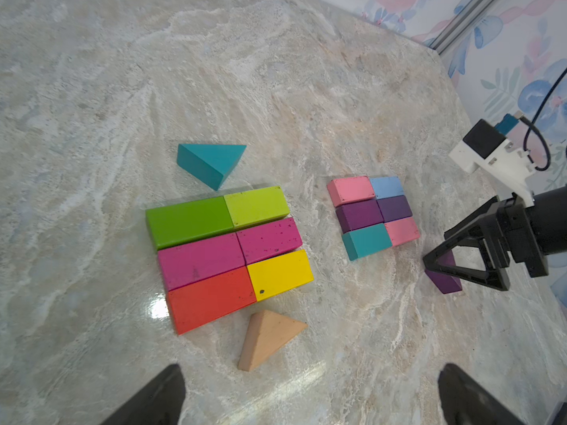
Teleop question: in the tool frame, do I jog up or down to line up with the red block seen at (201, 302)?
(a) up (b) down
b

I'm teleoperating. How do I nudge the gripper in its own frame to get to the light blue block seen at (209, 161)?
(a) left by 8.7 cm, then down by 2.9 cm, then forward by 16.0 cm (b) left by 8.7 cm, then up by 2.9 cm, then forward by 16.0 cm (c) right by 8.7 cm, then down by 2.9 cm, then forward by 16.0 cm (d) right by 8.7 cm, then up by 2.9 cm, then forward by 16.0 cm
b

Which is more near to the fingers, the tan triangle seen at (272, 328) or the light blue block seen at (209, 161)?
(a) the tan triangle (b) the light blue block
a

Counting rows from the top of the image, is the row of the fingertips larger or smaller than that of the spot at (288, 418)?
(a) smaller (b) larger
a

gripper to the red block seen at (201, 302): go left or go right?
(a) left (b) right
a

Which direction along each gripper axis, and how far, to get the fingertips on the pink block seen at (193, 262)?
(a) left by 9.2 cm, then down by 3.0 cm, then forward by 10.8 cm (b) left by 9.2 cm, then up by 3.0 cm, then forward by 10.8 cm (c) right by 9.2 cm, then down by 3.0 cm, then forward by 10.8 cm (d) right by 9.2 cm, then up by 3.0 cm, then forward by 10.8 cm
a

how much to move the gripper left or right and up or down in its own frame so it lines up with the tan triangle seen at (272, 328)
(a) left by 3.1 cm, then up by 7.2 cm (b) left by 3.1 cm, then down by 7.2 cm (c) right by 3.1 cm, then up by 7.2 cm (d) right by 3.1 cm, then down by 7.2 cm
b

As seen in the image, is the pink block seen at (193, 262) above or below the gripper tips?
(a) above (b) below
a

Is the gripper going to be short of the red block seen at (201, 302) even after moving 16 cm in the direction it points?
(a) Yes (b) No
b

